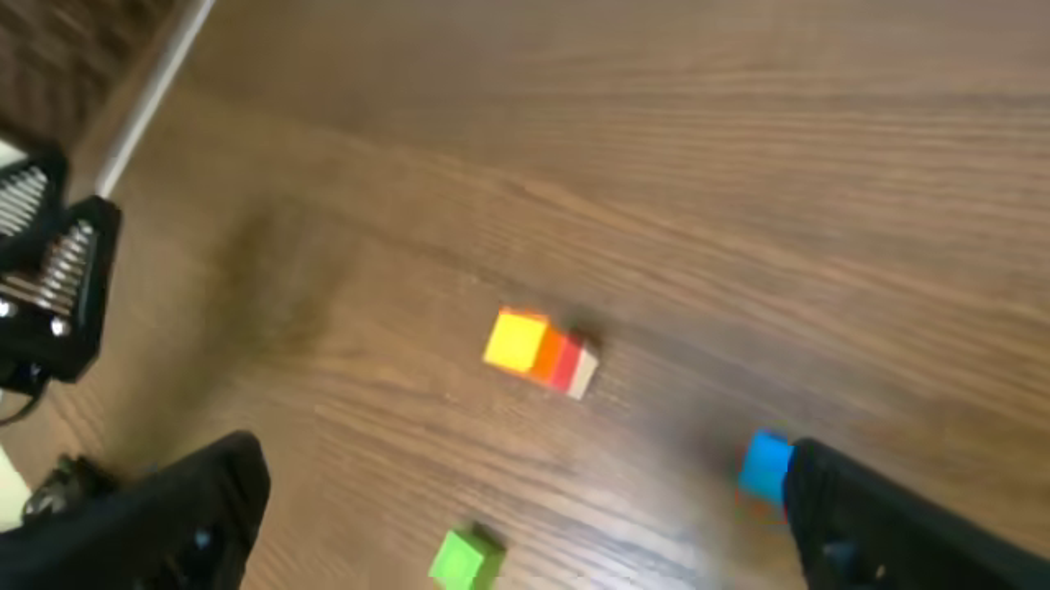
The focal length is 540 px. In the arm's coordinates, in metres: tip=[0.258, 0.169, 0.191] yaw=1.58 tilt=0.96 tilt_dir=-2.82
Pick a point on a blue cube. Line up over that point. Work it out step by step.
Blue cube: at (766, 464)
Going straight down, the gripper lands at: (683, 510)
Error right in the image: about 0.041 m
Error up in the image: about 0.019 m
Image right, in the arm's axes = (cos(yaw), sin(yaw)) = (cos(1.58), sin(1.58)) = (-0.009, 1.000)
Image up, in the arm's axes = (-sin(yaw), cos(yaw)) = (-1.000, -0.009)
Move = error right * image right + error up * image up = 0.041 * (-0.009, 1.000) + 0.019 * (-1.000, -0.009) = (-0.019, 0.041) m
New position = tip + move = (0.258, 0.169) + (-0.019, 0.041) = (0.239, 0.210) m
Distance to move = sqrt((-0.019)^2 + 0.041^2) = 0.045 m
Lined up to begin with (within 0.02 m)? 0.045 >= 0.02, so no
